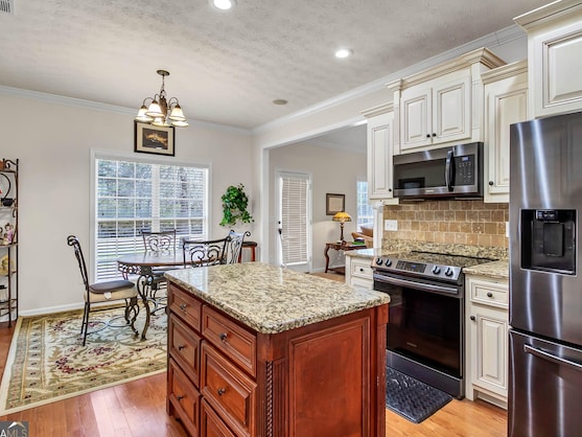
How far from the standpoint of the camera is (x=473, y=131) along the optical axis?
8.15ft

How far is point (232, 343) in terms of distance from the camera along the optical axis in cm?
137

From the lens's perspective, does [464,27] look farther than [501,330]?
Yes

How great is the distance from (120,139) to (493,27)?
4.52 meters

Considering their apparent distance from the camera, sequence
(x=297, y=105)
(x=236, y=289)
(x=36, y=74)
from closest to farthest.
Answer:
(x=236, y=289), (x=36, y=74), (x=297, y=105)

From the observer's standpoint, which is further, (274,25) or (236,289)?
(274,25)

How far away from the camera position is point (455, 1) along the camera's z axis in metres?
2.31

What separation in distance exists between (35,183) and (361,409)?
456 centimetres

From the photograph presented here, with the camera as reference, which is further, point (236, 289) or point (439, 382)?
point (439, 382)

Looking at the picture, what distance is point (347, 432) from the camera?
1.39m

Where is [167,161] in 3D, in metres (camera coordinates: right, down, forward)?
(-1.86, -0.86, 5.15)

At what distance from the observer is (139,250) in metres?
4.99

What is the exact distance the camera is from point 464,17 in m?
2.49

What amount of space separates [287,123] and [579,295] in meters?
4.28

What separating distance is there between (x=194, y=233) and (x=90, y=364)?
2.78 metres

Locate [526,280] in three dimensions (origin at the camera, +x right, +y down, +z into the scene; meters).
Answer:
(1.27, 0.34, 1.80)

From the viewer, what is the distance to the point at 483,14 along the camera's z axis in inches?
96.2

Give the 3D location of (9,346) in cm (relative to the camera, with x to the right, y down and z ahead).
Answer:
(-268, 122, 327)

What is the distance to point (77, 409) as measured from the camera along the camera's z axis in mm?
2261

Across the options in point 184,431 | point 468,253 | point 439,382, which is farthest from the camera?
point 468,253

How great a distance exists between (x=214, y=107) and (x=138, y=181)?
61.9 inches

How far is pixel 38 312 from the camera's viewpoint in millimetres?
4216

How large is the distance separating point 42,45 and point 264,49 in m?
1.93
